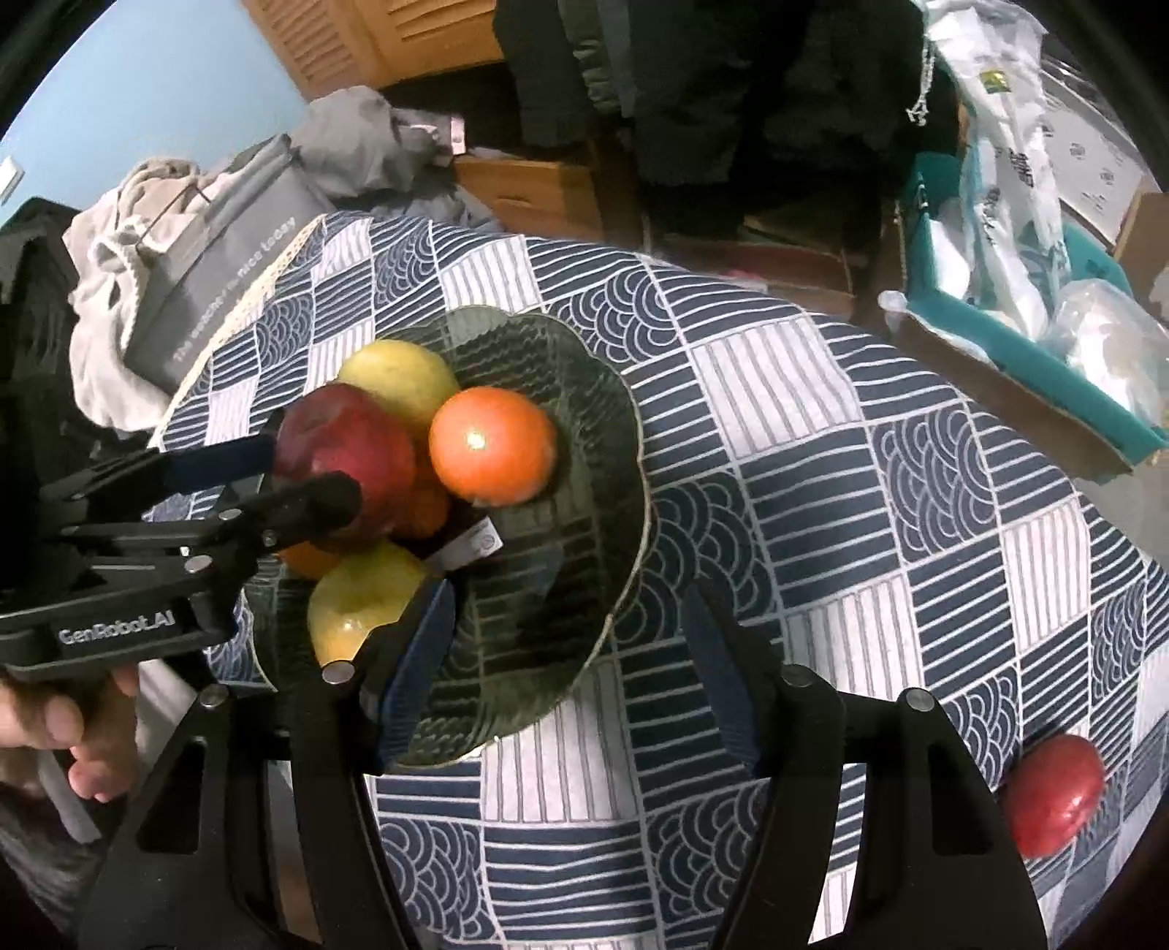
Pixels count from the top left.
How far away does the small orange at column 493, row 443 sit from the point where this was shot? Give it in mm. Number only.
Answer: 197
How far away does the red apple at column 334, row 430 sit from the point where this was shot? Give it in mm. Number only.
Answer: 166
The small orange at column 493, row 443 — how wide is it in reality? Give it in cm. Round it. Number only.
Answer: 6
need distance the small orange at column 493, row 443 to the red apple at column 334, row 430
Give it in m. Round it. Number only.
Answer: 0.07
